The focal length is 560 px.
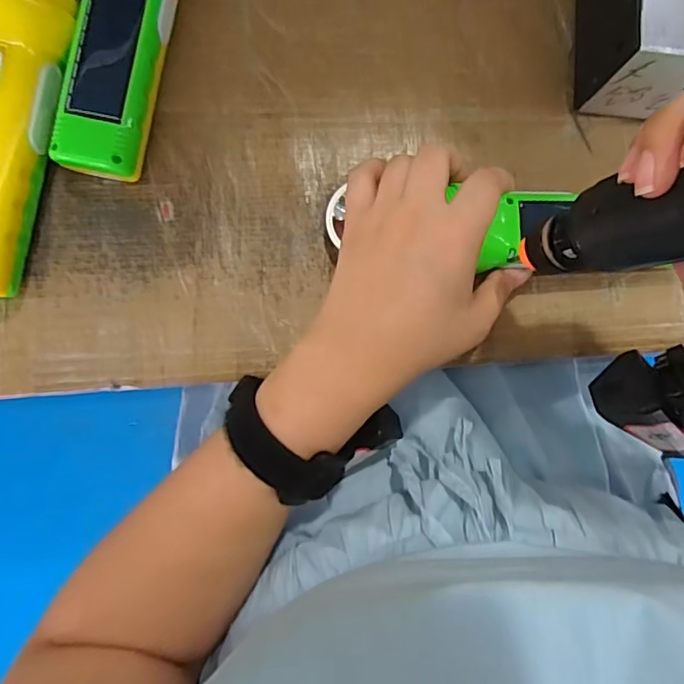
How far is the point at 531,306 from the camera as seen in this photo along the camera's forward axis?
33.1 cm

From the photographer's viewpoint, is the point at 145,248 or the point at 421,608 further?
the point at 145,248

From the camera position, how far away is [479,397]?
393mm

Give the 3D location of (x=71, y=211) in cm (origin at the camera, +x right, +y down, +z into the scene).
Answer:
(-15.3, -7.6, 32.8)

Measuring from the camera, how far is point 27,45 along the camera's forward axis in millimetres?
287

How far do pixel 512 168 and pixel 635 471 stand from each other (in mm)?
236

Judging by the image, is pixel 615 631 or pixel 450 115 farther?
pixel 450 115

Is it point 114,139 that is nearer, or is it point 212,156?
point 114,139

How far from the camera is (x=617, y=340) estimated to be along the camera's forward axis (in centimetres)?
32.9

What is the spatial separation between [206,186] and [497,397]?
0.240m

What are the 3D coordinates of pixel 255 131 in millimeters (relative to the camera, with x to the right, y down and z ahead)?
(-51, -127, 329)

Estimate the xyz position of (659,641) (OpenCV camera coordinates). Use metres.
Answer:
(0.101, 0.094, 0.177)

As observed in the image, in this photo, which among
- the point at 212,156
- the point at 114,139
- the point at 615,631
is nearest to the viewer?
the point at 615,631

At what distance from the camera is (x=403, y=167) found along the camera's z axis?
11.14 inches

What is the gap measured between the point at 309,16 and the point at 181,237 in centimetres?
15.8

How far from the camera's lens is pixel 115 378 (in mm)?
327

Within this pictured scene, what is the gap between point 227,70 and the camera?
328 mm

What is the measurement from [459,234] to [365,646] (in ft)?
0.568

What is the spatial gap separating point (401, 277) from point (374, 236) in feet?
0.091

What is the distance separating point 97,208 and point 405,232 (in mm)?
183

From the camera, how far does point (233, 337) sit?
0.328m

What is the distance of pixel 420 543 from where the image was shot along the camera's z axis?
0.283 m

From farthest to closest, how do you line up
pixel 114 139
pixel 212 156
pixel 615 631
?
pixel 212 156, pixel 114 139, pixel 615 631
